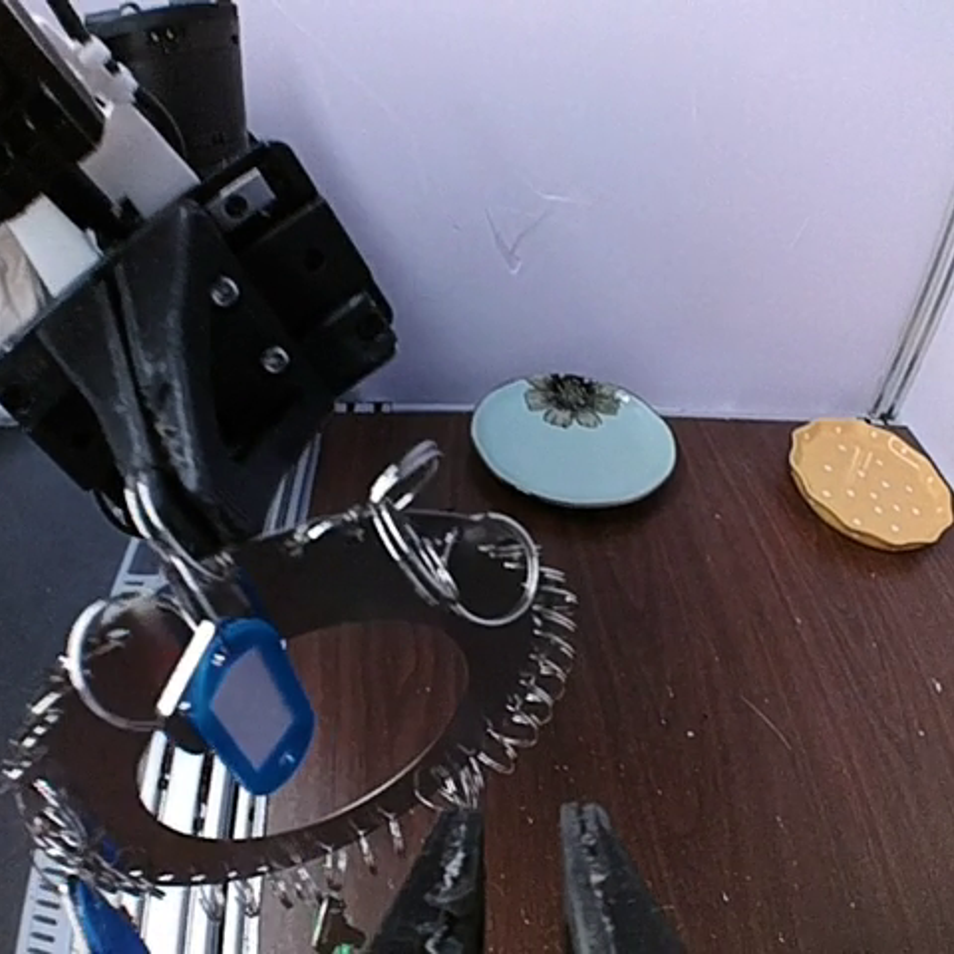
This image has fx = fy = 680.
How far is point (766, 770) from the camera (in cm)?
41.8
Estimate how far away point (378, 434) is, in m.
0.657
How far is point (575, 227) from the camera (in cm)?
64.5
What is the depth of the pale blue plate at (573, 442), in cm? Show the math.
Physical size ≈ 19.7 cm
Opposite edges: (473, 416), (673, 466)
Apparent size = √((673 − 473)² + (466 − 416)²) = 206 px
Depth = focal length × physical size / apparent size = 680 × 19.7 / 206 = 65.0 cm
